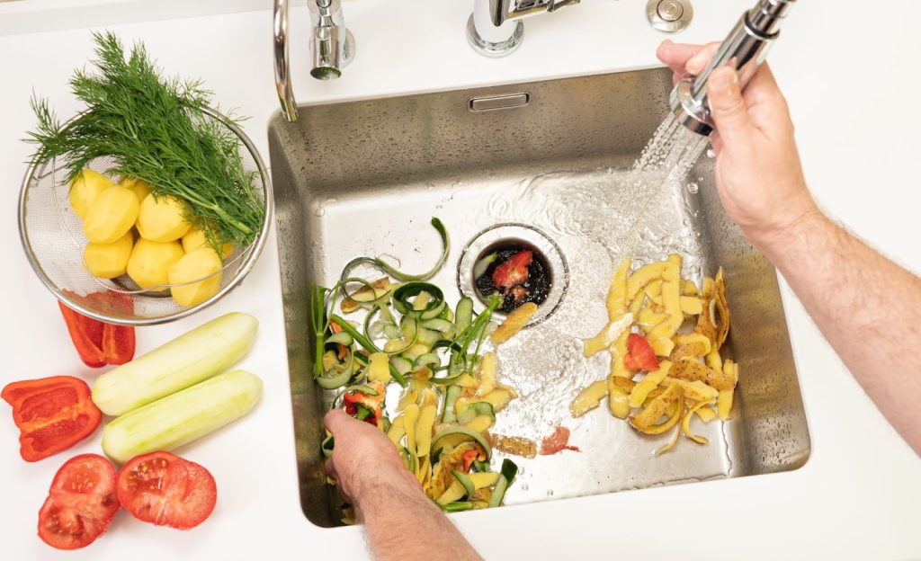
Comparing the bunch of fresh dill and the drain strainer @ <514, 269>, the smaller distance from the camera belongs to the bunch of fresh dill.
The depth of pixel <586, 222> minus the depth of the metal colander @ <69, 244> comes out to 9.6 inches.
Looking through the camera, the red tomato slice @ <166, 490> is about 32.6 inches away.
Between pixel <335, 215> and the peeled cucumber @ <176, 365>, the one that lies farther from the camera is pixel <335, 215>.
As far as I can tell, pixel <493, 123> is 42.1 inches from the camera.
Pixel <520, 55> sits 39.0 inches from the camera.
